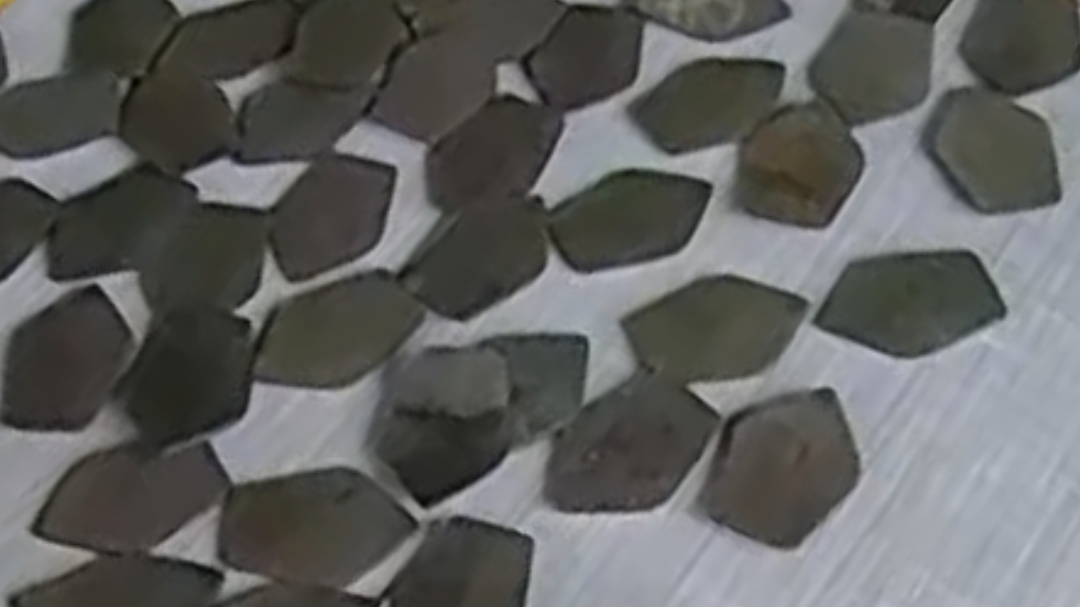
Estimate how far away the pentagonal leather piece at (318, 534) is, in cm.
50.8
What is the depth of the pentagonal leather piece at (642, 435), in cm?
51.9
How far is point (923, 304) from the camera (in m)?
0.54
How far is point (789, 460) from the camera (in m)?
0.51
